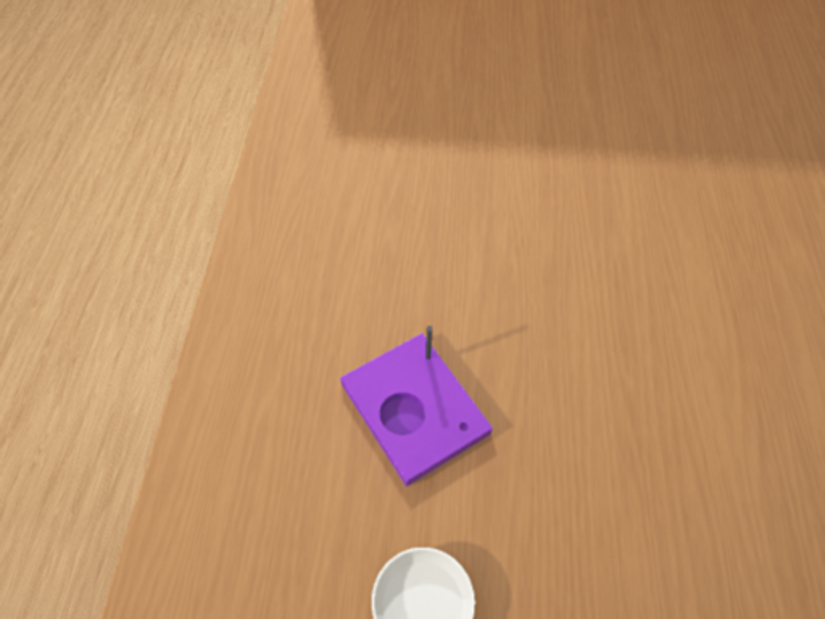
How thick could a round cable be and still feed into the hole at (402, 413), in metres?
0.033 m
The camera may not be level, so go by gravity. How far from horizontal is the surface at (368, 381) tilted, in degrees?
0 degrees
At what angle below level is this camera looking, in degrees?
57 degrees
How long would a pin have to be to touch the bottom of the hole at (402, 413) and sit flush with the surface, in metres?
0.010 m
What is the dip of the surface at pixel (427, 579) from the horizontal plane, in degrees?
0 degrees
